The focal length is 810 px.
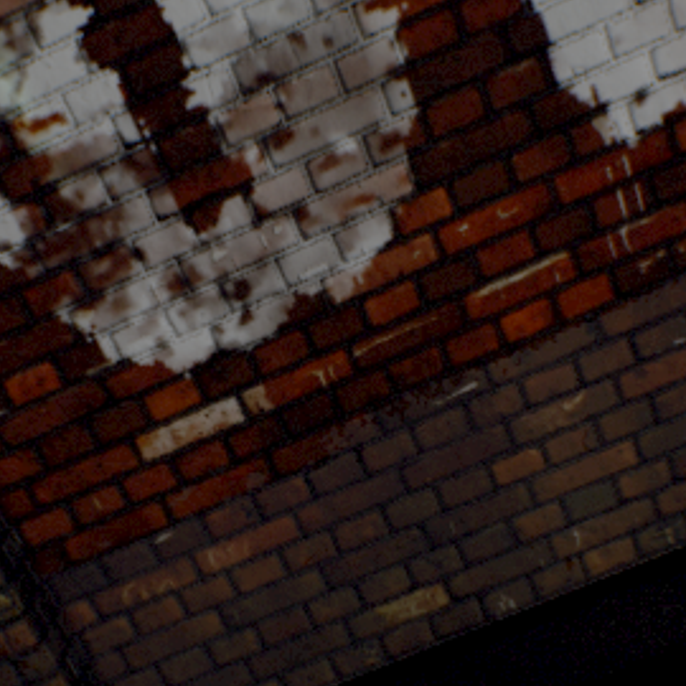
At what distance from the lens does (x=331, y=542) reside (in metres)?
2.23

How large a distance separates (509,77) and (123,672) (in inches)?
74.8

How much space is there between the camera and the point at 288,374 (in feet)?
7.05

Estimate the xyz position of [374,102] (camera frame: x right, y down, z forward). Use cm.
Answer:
(7, -57, 207)

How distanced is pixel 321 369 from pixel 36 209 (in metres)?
0.81

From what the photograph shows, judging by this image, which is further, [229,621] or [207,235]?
[229,621]

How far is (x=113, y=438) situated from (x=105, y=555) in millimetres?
341

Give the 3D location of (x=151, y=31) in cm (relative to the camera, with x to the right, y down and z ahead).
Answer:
(-46, -72, 200)

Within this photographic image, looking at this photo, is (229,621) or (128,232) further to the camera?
(229,621)

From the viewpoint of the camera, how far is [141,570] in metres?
2.19

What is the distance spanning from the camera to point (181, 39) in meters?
2.01

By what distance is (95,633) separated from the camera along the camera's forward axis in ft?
7.24

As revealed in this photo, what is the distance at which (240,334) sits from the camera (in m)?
2.12

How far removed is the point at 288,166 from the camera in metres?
2.08

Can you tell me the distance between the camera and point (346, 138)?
208 cm

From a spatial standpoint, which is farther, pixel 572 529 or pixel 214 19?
pixel 572 529

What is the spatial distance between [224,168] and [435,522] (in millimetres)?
1094

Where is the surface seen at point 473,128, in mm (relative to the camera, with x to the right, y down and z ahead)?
(314, -511, 2105)

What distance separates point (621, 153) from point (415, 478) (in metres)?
0.97

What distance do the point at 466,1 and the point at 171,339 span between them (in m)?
1.07

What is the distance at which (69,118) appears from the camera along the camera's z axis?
79.1 inches
